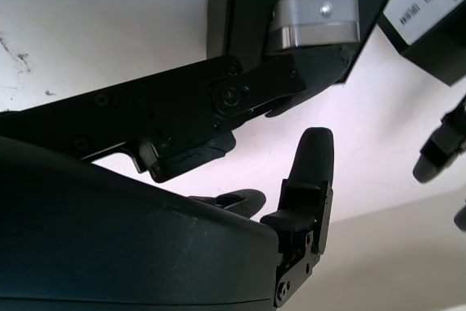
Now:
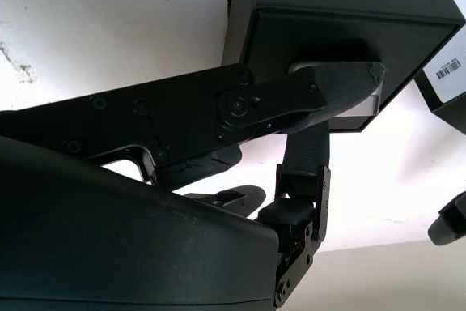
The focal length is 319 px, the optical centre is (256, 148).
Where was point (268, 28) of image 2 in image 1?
out of view
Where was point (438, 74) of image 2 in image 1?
[402, 20]
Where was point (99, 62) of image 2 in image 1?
[93, 44]
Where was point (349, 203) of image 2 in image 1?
[338, 169]
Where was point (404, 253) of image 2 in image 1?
[396, 216]
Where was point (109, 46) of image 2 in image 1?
[101, 26]
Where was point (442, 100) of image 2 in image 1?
[408, 43]
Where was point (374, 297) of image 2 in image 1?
[374, 263]
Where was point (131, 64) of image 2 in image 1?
[122, 43]
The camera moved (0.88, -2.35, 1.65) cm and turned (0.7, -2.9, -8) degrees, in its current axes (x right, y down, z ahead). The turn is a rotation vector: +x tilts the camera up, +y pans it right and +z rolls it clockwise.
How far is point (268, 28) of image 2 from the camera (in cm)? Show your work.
Same point in image 1: out of view, so can't triangulate
Depth by eye ≈ 12.0 cm
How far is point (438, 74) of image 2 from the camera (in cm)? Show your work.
Same point in image 1: (402, 20)
Lens distortion: small
Without the rotation = (402, 20) rotated by (-0.7, 2.9, 8) degrees = (438, 44)
Disparity in y = 44 − 74 = -30 px
Pixels from centre = 44 − 148 = -104 px
Depth = (focal length × move down − pixels from centre × move ahead) / disparity = (319 × (-2.35) − (-104) × 1.65) / (-30) = (-749.65 − (-171.6)) / (-30) = -578.05 / (-30) = 19.3 cm
